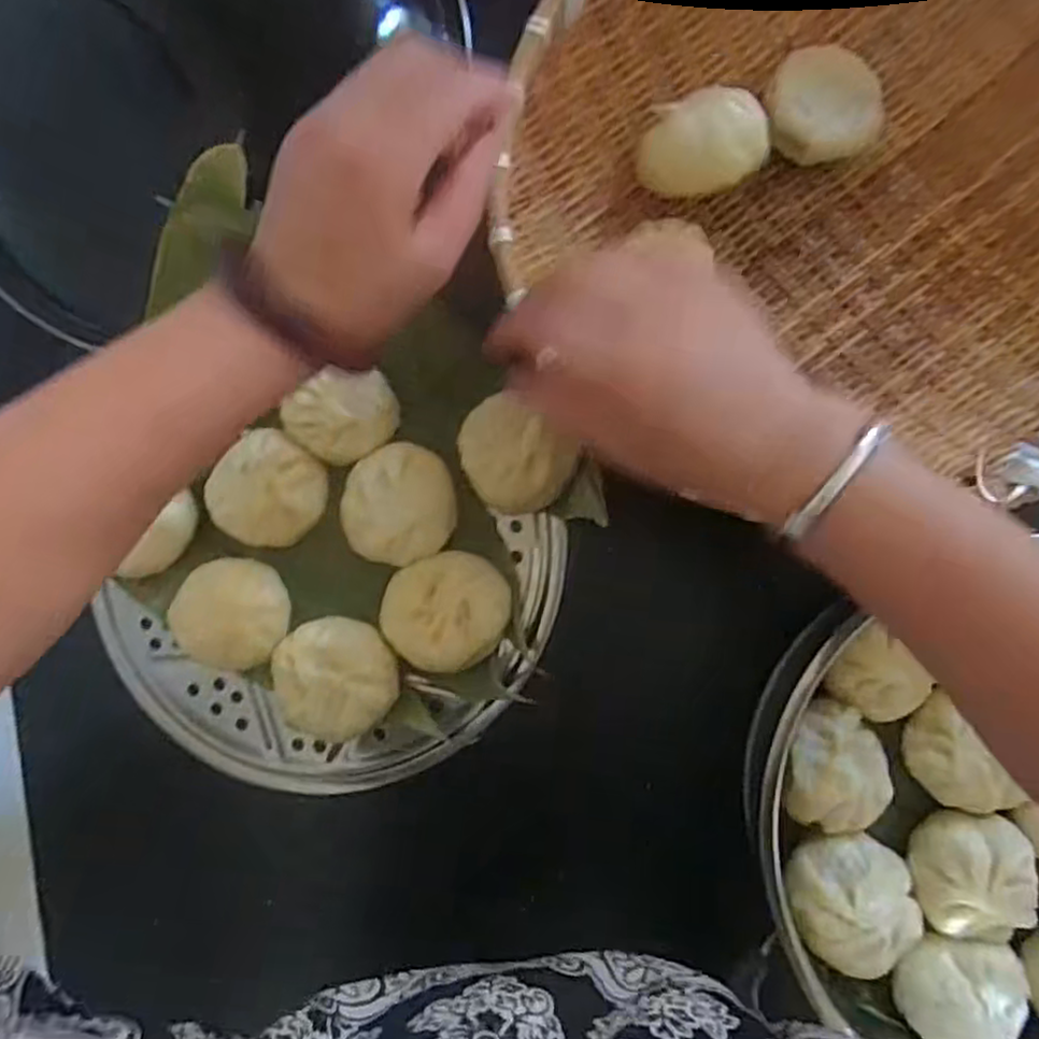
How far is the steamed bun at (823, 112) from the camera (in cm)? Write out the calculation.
Edge pixels: (823, 44), (823, 163)
Real size ~ 7.2 cm
Apparent size = 163 - 44 = 119 px
Focal length ~ 740 px
Depth = focal length * real size / apparent size = 740 * 7.2 / 119 = 44.8 cm
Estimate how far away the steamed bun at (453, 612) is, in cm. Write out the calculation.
Edge pixels: (378, 613), (510, 613)
Real size ~ 8.0 cm
Apparent size = 510 - 378 = 132 px
Depth = focal length * real size / apparent size = 740 * 8.0 / 132 = 44.8 cm
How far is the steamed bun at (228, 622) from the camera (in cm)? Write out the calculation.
Edge pixels: (166, 615), (290, 615)
Real size ~ 7.8 cm
Apparent size = 290 - 166 = 124 px
Depth = focal length * real size / apparent size = 740 * 7.8 / 124 = 46.5 cm
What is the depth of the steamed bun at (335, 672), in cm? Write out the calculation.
Edge pixels: (271, 678), (400, 678)
Real size ~ 7.9 cm
Apparent size = 400 - 271 = 129 px
Depth = focal length * real size / apparent size = 740 * 7.9 / 129 = 45.3 cm
